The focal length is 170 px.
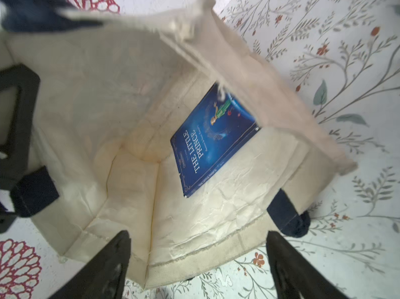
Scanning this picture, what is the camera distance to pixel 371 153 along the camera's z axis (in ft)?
0.531

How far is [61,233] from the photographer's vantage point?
0.600 ft

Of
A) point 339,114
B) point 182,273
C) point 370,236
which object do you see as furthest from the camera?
point 182,273

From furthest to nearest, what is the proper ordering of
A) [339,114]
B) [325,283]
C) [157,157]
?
1. [157,157]
2. [339,114]
3. [325,283]

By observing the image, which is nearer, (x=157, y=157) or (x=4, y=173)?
(x=4, y=173)

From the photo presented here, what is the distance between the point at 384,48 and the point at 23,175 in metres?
0.361

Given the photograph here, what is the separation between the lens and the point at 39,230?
16.5 cm

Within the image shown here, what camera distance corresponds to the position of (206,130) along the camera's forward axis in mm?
301

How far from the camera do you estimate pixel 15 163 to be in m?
0.133

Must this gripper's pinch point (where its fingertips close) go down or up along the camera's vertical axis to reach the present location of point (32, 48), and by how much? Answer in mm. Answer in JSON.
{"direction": "up", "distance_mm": 122}

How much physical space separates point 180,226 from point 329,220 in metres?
0.212

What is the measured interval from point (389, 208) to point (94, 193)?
311 mm

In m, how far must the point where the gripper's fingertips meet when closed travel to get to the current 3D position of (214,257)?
0.175

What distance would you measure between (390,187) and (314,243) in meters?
0.081

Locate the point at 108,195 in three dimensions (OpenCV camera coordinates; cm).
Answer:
(-14.0, 6.5, 25.6)

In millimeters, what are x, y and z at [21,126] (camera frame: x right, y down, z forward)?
(-146, -17, 136)

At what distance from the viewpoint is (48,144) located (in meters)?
0.170

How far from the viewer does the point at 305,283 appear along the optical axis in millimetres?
64

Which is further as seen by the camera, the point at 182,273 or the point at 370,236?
the point at 182,273

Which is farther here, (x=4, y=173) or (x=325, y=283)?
(x=4, y=173)

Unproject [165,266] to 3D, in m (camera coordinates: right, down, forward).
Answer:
(-0.055, 0.174, 0.268)

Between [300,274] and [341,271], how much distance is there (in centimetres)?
14.1

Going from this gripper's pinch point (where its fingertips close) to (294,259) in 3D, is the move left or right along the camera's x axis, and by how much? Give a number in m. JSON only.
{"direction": "right", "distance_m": 0.041}

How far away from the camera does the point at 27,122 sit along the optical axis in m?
0.139

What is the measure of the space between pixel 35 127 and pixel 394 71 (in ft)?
1.152

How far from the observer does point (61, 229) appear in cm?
18.4

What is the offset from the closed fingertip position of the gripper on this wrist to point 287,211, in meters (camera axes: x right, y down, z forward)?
(0.086, 0.008, 0.070)
